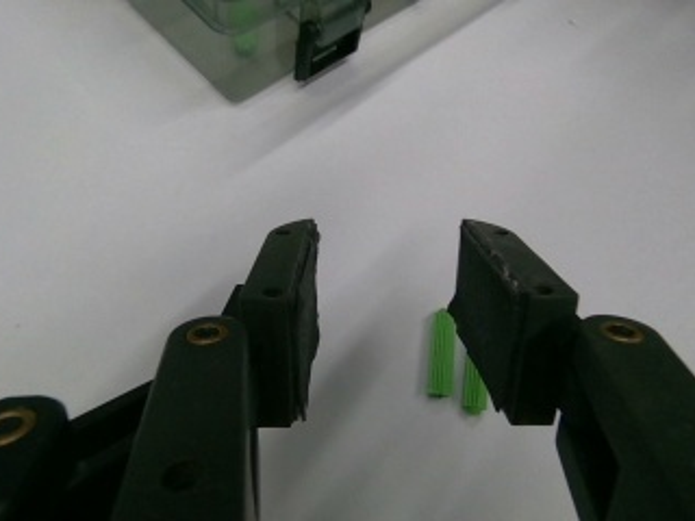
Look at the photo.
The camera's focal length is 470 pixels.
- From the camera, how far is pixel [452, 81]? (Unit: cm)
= 18.5
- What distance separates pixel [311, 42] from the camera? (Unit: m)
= 0.150
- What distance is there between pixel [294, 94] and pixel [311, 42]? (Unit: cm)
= 2.3
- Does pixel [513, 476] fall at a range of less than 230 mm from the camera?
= Yes.
